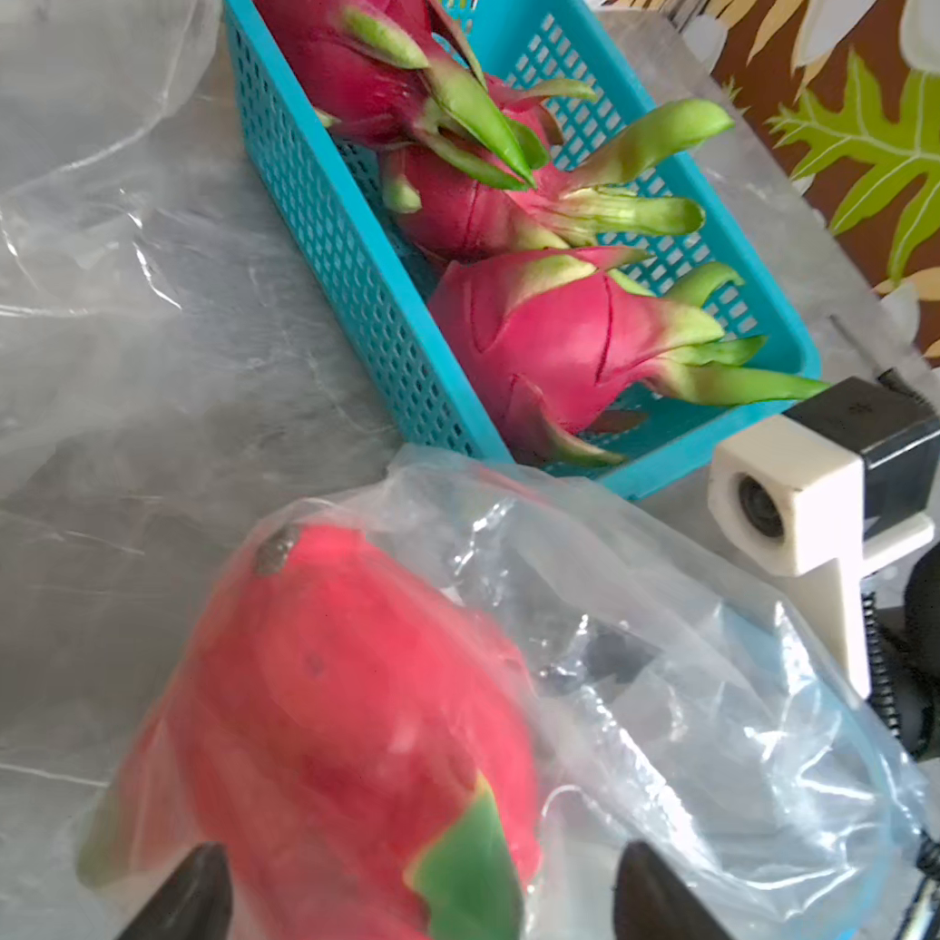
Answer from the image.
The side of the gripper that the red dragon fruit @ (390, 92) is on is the left.
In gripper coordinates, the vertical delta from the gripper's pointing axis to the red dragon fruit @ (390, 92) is 13.6 cm up.
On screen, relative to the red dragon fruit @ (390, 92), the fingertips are lower.
